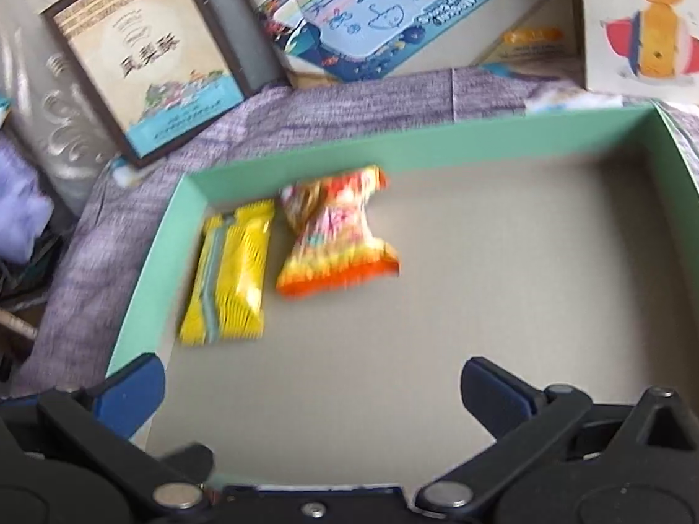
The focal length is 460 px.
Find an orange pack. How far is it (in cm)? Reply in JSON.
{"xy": [334, 237], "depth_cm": 29.8}
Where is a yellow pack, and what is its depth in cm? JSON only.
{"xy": [232, 280], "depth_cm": 33.7}
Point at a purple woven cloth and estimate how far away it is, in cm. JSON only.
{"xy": [237, 137], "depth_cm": 48.7}
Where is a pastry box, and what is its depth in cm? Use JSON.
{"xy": [148, 51], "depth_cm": 45.6}
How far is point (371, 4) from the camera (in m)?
0.393
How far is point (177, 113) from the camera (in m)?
0.505
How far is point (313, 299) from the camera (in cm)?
32.3
